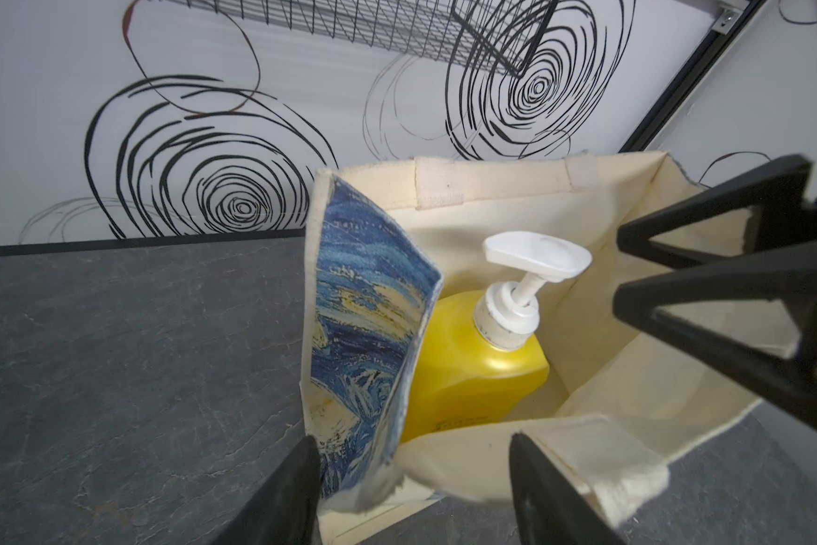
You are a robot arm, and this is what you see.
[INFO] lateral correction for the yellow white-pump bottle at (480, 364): right
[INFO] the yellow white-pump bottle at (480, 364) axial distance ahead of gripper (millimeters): 79
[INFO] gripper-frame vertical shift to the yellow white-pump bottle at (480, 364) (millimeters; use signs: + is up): -43
